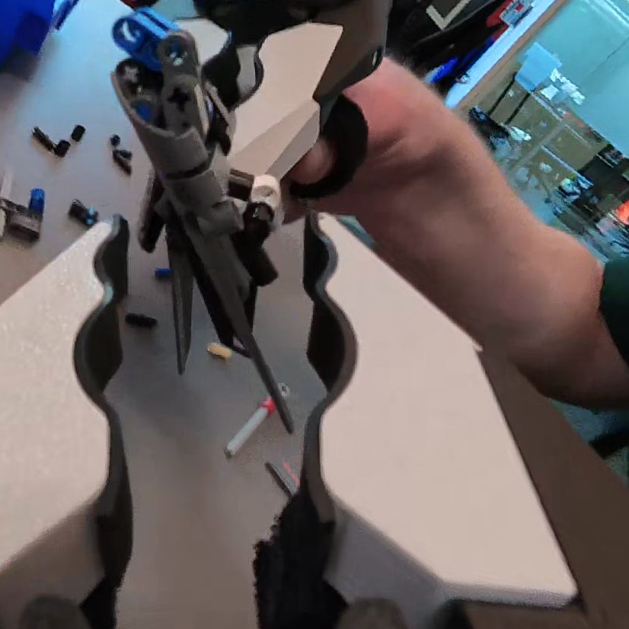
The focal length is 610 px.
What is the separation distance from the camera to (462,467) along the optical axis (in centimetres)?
7.9

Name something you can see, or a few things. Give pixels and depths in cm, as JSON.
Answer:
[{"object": "sub-assembly", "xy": [182, 170], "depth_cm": 12.3}]

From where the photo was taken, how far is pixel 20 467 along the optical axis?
7.0cm

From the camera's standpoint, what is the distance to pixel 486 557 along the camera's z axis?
7.0 centimetres

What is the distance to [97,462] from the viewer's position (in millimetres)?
72

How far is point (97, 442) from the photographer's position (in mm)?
75

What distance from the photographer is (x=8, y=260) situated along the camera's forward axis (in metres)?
0.26

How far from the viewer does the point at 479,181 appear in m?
0.32

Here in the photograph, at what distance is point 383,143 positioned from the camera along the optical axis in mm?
271
